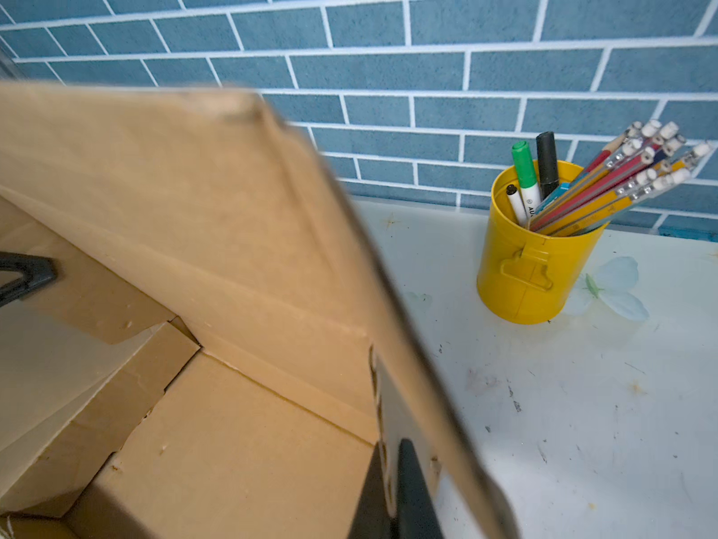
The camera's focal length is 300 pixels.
> From this vantage point, how far off is the spot at pixel (685, 497)?
I'd say 18.9 centimetres.
> camera to the spot at pixel (357, 94) distance pls
It's roughly 39.5 centimetres from the lens.
> I want the one farther from the camera, the spot at pixel (187, 72) or the spot at pixel (264, 466).
It would be the spot at pixel (187, 72).
> does the camera sit more than 10 centimetres from the spot at pixel (235, 508)
yes
> Give the 3D distance separating the spot at pixel (693, 427) and the spot at pixel (196, 488).
I get 40.6 centimetres.
